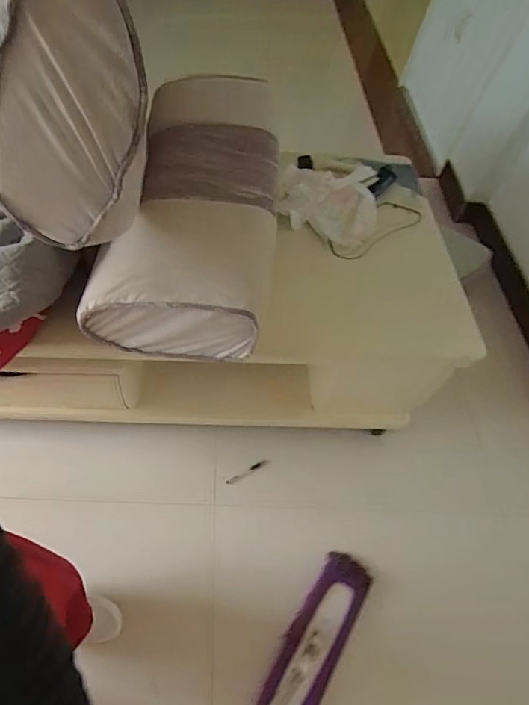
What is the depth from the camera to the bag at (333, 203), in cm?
107.7
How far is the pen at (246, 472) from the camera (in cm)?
123.2
